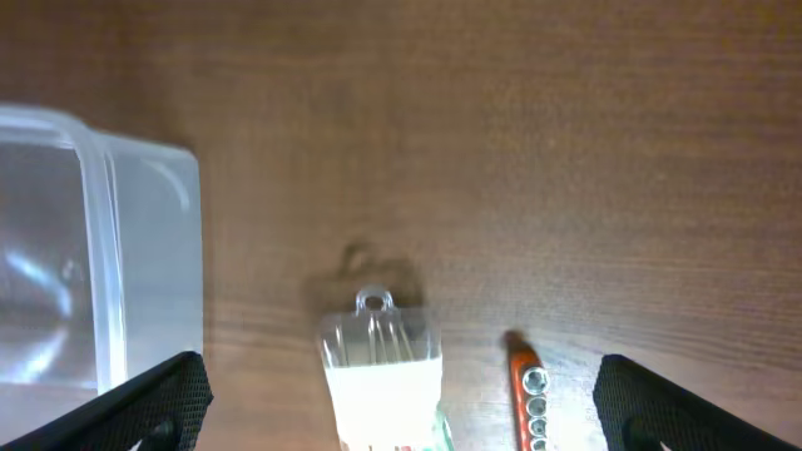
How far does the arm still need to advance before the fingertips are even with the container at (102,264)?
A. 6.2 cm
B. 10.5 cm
A.
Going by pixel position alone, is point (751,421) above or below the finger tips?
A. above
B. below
B.
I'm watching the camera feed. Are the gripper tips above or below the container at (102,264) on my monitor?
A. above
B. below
B.
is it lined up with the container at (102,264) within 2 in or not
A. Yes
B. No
B.
